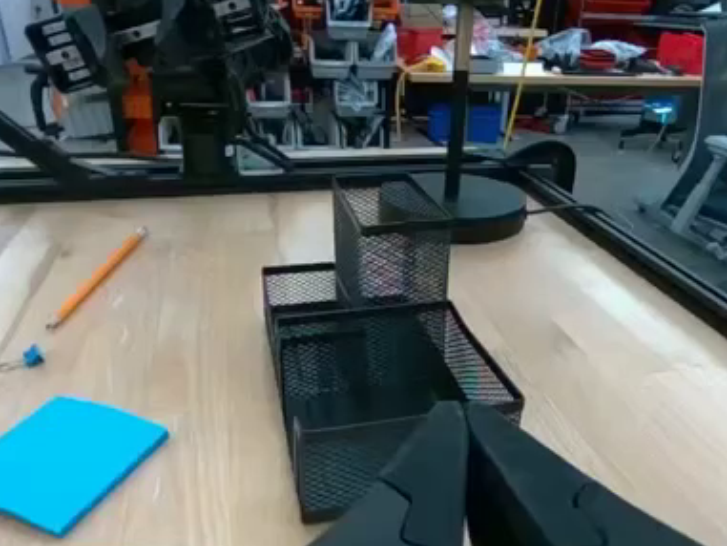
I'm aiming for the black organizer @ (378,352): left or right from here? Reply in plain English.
left
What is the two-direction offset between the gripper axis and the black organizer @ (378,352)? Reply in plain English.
You'd move 2.3 centimetres left and 9.0 centimetres down.
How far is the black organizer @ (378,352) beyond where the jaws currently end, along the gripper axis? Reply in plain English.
Around 23.9 centimetres forward.
